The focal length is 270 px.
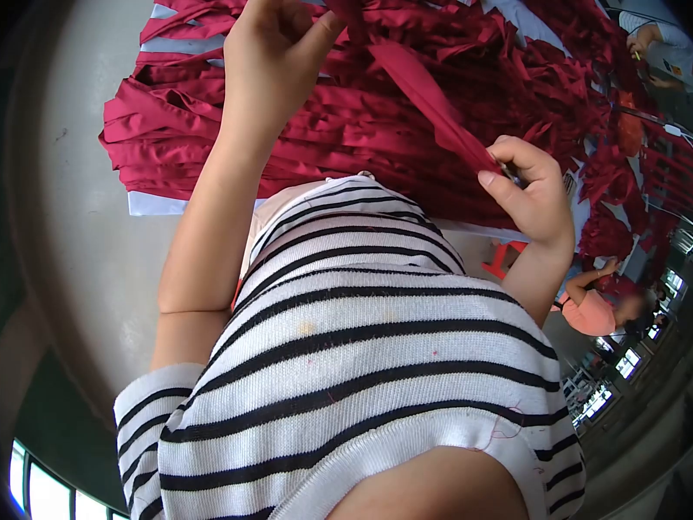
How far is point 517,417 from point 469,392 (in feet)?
0.147

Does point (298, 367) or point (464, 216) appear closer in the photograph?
point (298, 367)

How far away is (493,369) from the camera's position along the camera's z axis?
0.128 m

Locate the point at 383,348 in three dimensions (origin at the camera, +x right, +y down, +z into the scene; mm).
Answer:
(18, 43, 124)

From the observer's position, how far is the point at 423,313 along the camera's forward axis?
0.137m

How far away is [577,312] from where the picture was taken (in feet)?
3.242

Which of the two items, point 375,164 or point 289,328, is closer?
point 289,328

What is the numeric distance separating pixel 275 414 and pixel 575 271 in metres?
1.680

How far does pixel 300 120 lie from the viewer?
1.046 feet

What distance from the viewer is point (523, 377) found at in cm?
12.7

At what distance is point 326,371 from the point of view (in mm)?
114

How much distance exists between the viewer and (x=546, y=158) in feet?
0.499

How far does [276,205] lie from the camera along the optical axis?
37.1 centimetres

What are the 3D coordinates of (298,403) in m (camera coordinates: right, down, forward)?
(-0.022, 0.065, 0.107)

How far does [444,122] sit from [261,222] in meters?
0.289

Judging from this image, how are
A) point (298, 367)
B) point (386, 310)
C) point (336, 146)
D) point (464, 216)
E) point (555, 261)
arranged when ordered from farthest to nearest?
point (464, 216)
point (336, 146)
point (555, 261)
point (386, 310)
point (298, 367)

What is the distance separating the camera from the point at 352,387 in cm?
11.4

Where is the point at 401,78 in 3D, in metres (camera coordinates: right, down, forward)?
(0.038, -0.127, 0.152)

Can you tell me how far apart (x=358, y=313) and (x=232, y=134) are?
135 millimetres

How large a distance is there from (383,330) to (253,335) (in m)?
0.066

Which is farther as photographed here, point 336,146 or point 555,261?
point 336,146

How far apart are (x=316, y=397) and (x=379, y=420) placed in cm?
3.4

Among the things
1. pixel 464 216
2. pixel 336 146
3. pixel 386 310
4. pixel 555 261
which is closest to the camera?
pixel 386 310
